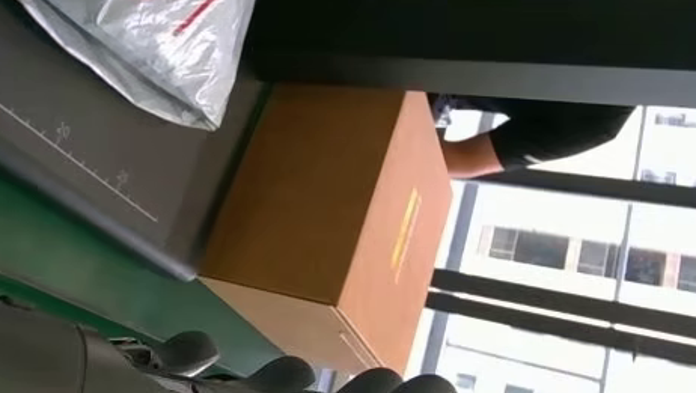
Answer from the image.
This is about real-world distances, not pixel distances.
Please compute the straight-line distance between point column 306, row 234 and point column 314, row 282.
0.035 metres.
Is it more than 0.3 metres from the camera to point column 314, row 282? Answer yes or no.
Yes.
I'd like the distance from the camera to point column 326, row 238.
0.457 metres.
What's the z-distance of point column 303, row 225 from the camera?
0.460 metres.
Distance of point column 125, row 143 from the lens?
0.344 metres.
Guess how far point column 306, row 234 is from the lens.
0.458 metres.
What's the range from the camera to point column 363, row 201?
0.466 metres.
